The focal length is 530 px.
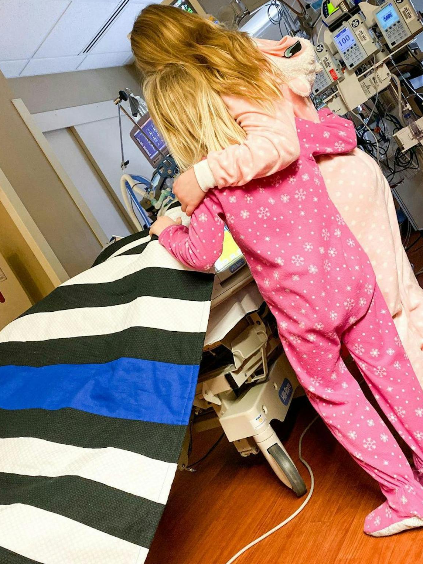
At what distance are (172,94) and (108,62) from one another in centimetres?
509

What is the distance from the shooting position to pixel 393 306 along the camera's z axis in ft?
4.55

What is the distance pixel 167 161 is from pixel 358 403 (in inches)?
65.5

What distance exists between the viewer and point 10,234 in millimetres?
3335

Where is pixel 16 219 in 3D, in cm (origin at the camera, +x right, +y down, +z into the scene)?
(-118, -38, 318)

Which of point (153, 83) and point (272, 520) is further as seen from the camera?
point (272, 520)

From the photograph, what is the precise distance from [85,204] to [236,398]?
266 centimetres

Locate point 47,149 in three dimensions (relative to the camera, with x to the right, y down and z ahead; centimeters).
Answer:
(-117, -95, 374)

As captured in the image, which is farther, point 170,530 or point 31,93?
point 31,93

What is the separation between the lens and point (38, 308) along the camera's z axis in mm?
1715

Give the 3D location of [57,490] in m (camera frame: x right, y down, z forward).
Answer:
(-0.33, 0.44, 1.13)

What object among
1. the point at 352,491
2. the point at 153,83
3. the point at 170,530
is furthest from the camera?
the point at 170,530

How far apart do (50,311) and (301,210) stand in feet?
2.86

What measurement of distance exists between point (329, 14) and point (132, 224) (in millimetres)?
3595

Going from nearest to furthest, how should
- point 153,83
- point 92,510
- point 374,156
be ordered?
point 92,510, point 153,83, point 374,156

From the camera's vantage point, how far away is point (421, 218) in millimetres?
3506

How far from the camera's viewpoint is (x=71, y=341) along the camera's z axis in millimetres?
1547

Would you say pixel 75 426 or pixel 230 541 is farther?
pixel 230 541

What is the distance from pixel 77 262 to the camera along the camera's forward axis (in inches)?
147

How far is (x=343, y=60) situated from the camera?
2409 mm

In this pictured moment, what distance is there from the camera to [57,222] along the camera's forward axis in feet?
12.1

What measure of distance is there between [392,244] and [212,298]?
1.68 feet

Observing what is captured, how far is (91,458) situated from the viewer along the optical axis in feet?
3.93
